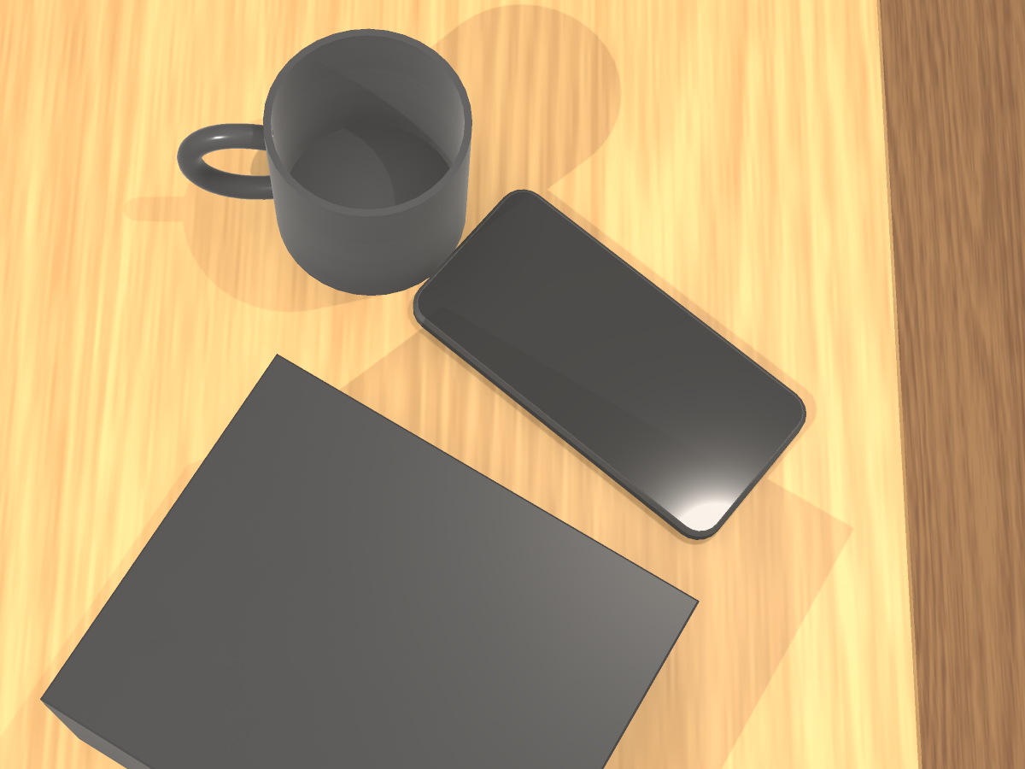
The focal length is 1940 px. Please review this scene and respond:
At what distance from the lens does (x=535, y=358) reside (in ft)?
2.623

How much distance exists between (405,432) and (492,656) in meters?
0.088

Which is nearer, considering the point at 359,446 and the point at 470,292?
the point at 359,446

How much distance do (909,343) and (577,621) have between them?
119.0cm

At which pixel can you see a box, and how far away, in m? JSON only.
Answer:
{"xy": [362, 612], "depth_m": 0.681}

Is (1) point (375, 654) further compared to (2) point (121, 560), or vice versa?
(2) point (121, 560)

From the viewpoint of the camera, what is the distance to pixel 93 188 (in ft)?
2.702

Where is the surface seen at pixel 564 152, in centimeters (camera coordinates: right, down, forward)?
(2.2, -10.0, 84.0)

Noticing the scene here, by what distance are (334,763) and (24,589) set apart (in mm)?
173

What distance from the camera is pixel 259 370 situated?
800 millimetres

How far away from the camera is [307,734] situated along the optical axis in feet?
2.186

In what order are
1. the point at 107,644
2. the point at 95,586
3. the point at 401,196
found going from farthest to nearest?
the point at 401,196
the point at 95,586
the point at 107,644

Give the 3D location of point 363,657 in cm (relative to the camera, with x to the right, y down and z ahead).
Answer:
(-5.2, 9.5, 67.6)

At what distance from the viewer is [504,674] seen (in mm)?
677

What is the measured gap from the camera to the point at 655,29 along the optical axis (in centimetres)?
86.3

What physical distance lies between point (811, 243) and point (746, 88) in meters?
0.078

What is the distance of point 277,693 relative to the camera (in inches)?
26.39

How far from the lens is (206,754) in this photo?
0.662 meters

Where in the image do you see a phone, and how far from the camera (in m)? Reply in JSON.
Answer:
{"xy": [610, 363], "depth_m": 0.800}
